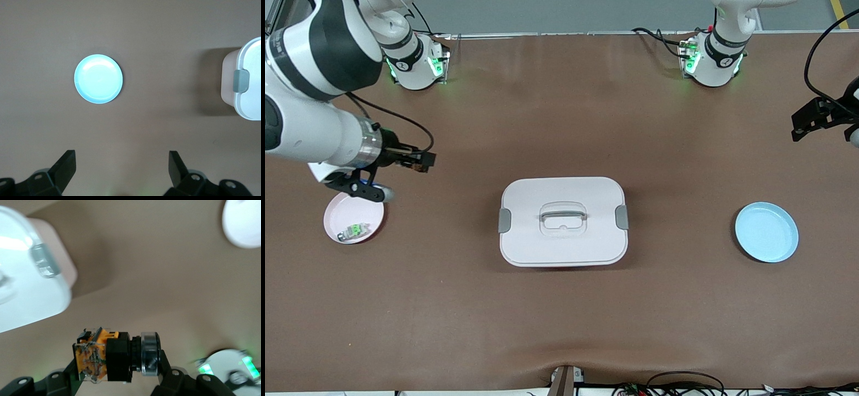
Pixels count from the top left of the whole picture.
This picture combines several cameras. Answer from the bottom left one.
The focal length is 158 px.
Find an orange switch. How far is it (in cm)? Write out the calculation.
Pixel: (110, 354)
Endpoints: (74, 356), (160, 353)
Size in pixels = √((160 − 74)² + (356 − 353)²) = 86 px
True size ≈ 6.8 cm
Depth = focal length × true size / size in pixels = 158 × 6.8 / 86 = 12.5 cm
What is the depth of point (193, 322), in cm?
56.2
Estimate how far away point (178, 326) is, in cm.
57.1
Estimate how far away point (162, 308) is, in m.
0.539
